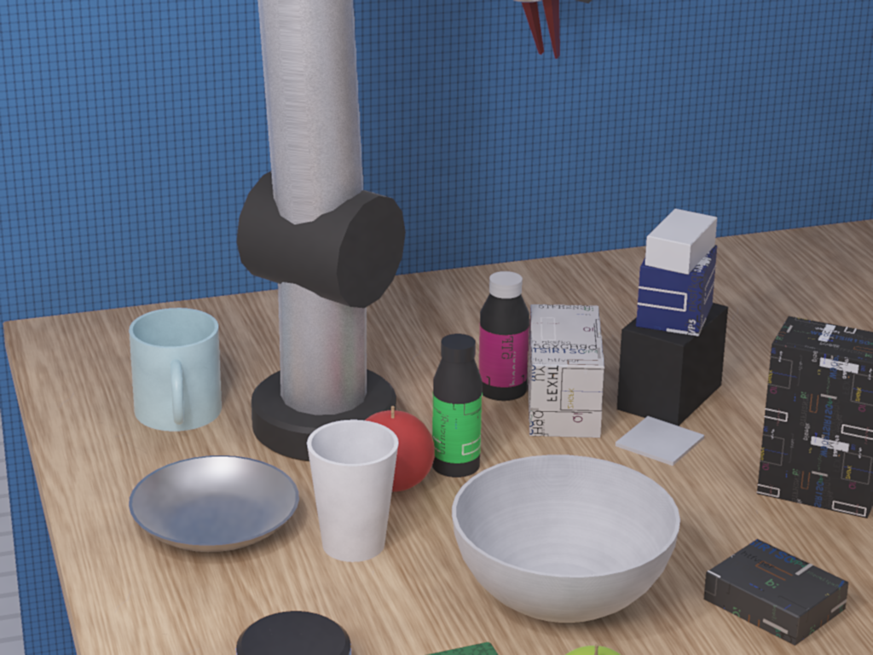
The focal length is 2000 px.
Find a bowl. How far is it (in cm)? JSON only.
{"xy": [564, 535], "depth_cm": 164.8}
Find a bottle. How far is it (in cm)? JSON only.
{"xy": [457, 408], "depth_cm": 172.6}
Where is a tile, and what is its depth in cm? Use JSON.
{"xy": [660, 440], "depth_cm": 181.2}
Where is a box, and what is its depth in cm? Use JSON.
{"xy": [680, 241], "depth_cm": 178.2}
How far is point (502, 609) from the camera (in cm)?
158.1
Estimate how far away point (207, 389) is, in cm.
182.1
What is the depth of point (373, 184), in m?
2.067
